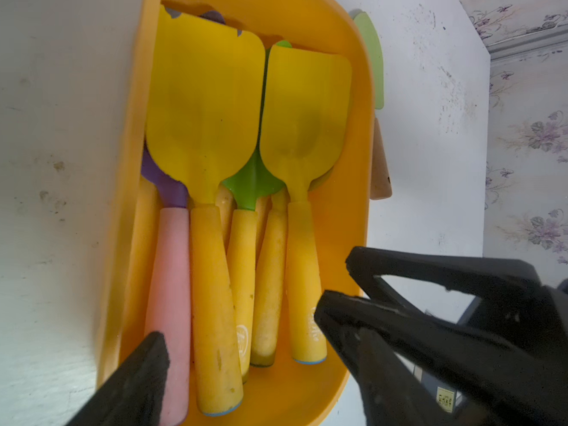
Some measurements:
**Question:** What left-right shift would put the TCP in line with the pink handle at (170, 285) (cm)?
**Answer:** Should be 5.4 centimeters to the left.

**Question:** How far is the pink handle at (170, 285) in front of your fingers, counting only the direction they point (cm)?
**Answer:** The pink handle at (170, 285): 5.4 centimeters.

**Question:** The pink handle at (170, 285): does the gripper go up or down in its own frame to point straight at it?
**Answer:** You'd move down.

